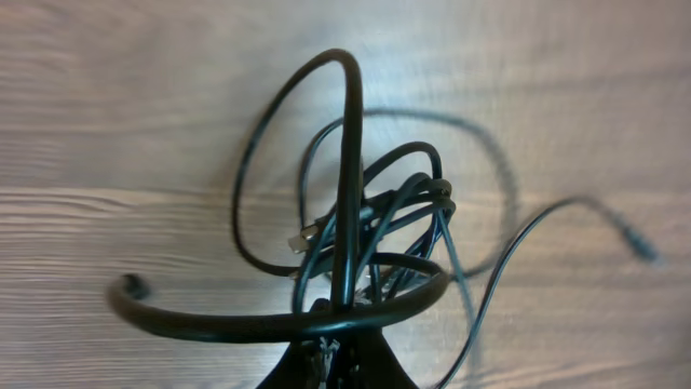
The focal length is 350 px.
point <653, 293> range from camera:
32.9 centimetres
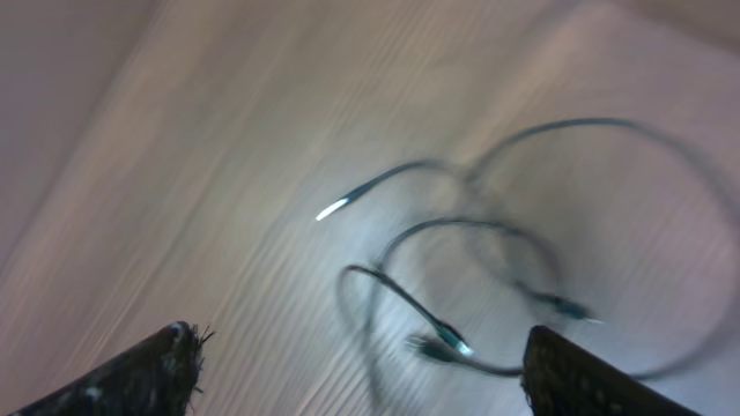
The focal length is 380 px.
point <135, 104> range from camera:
41.5 centimetres
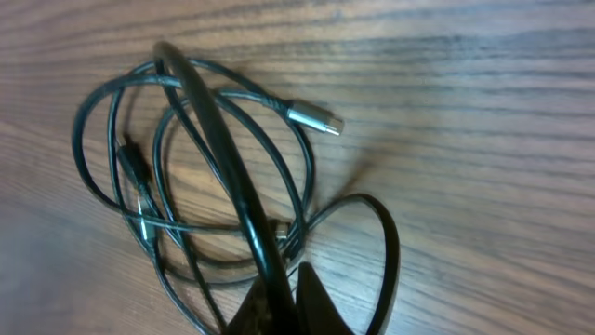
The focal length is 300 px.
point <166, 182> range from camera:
20.9 centimetres
